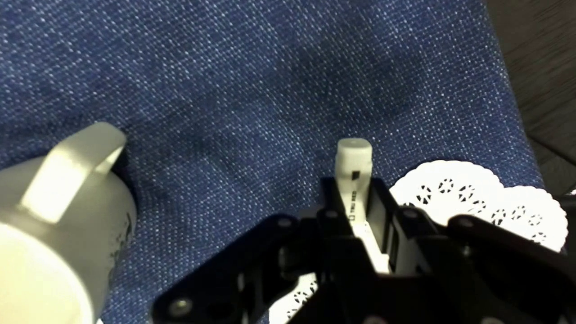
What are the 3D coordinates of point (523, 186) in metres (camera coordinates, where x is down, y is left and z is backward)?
(0.019, -0.184, -0.261)

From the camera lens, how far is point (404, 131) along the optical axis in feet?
0.76

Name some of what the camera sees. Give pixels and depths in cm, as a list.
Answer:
- marker [354, 166]: 16.4 cm
- mug [89, 198]: 16.9 cm

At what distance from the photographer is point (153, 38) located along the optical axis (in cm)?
19.0

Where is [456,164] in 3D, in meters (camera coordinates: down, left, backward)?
(0.002, -0.123, -0.246)

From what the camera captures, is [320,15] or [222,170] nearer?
[320,15]

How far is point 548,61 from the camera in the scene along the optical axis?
1115mm

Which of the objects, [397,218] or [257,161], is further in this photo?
[257,161]

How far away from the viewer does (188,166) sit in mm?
220

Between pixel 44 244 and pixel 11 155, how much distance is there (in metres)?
0.11

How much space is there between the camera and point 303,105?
0.22 metres

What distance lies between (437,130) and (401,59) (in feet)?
0.19

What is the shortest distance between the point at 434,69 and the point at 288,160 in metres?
0.11

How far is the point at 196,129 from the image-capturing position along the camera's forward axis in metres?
0.21

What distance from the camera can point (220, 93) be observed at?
20.6 cm

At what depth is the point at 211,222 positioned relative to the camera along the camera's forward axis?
237mm

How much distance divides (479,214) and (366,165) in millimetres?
156

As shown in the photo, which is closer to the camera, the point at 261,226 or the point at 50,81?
the point at 261,226
